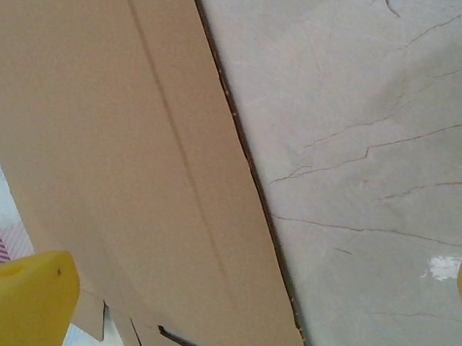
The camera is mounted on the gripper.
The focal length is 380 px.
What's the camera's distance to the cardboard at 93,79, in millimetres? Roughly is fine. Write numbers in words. two hundred forty-four millimetres
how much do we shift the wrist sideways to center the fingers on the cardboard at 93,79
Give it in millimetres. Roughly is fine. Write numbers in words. one hundred nine millimetres to the left
